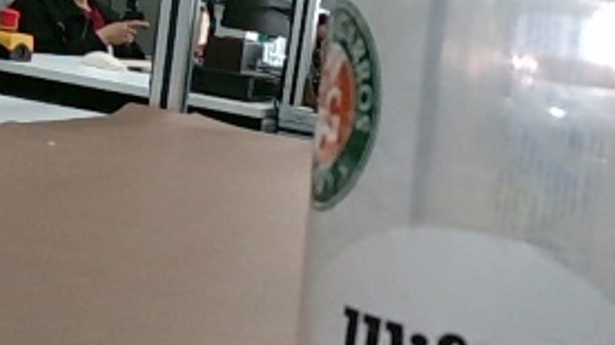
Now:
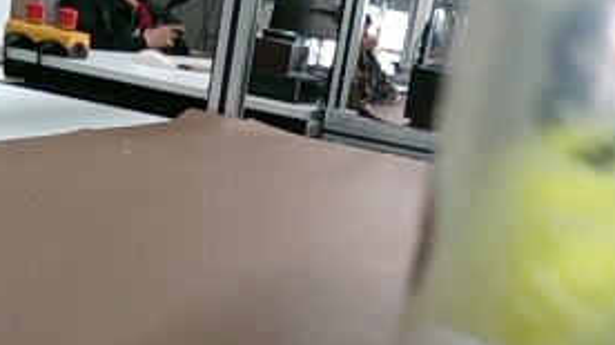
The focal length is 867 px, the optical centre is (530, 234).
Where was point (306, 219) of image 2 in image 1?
[240, 205]
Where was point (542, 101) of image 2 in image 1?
moved
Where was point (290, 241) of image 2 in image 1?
[219, 226]
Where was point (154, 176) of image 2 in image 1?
[80, 166]
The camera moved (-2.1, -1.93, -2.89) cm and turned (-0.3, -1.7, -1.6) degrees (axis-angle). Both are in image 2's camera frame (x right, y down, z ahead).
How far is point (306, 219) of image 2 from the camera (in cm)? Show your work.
In image 1: (240, 205)
Lens distortion: small
Without the rotation = (240, 205) rotated by (0.3, 1.7, 1.6) degrees = (269, 193)
Parallax in x = 269 - 306 = -37 px
Pixels from centre = 269 - 530 = -261 px
Depth = (focal length * move right - pixels from centre * move ahead) / parallax = (867 * (-2.1) - (-261) * (-2.89)) / (-37) = (-1820.7 - 754.29) / (-37) = -2574.99 / (-37) = 69.6 cm
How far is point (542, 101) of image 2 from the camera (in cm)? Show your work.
In image 1: it moved, so can't triangulate
Depth ~ 12.9 cm
